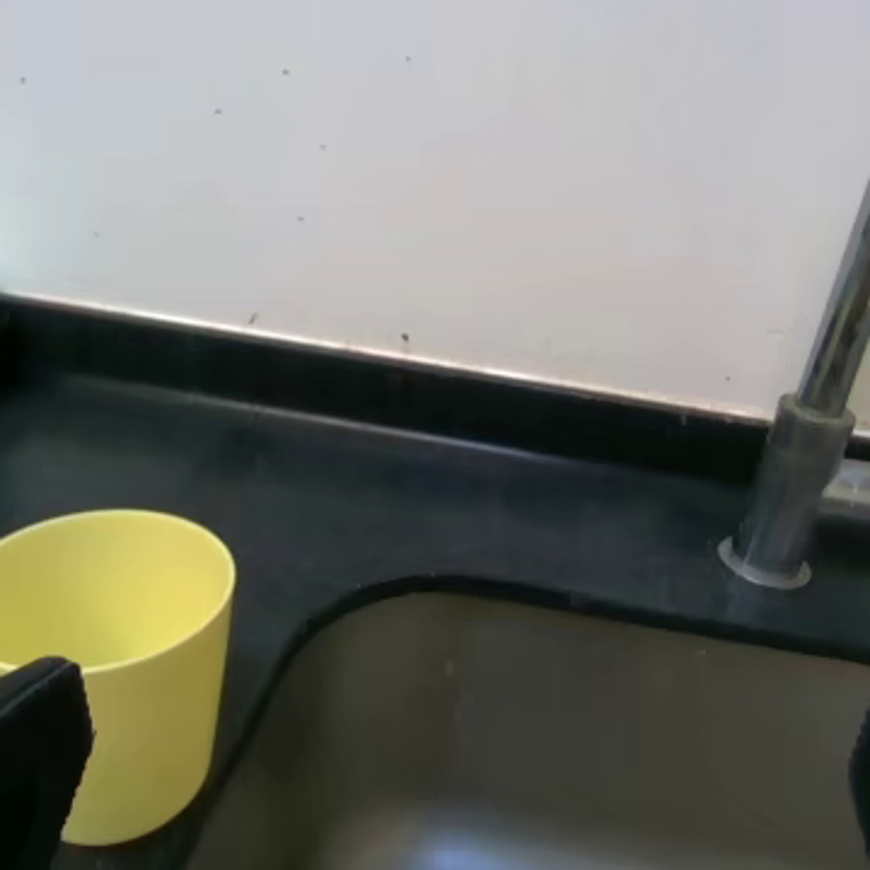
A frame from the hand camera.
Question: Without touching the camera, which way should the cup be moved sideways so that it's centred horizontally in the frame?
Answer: right

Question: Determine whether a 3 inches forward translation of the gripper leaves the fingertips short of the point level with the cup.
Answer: yes

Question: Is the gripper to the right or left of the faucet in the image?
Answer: left

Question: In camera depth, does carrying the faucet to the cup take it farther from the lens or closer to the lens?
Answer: closer

